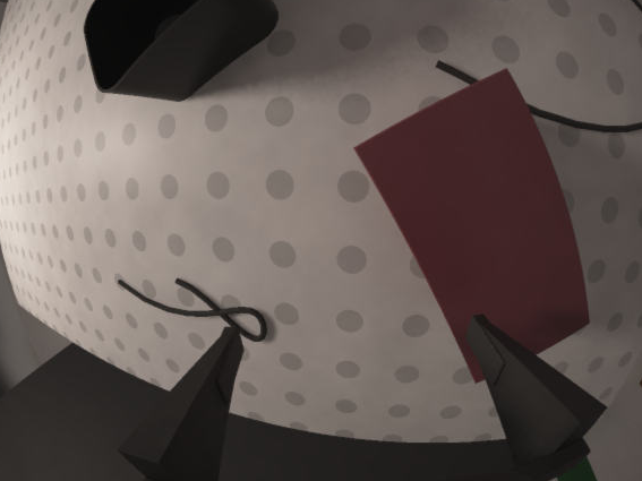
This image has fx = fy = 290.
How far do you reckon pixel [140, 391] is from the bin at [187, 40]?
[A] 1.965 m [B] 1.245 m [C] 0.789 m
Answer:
C
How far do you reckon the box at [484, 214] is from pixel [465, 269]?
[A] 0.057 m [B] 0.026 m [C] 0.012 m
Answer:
B
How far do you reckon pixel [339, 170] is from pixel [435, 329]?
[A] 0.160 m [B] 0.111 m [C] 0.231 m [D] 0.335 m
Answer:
A
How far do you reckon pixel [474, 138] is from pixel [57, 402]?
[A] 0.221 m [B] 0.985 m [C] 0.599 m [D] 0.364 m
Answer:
B
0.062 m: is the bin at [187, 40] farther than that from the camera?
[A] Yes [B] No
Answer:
A
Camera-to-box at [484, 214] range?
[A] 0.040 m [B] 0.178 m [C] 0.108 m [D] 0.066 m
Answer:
C
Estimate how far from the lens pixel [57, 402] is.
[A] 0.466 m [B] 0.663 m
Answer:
A
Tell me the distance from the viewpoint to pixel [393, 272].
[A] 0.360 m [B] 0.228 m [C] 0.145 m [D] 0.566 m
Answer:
B
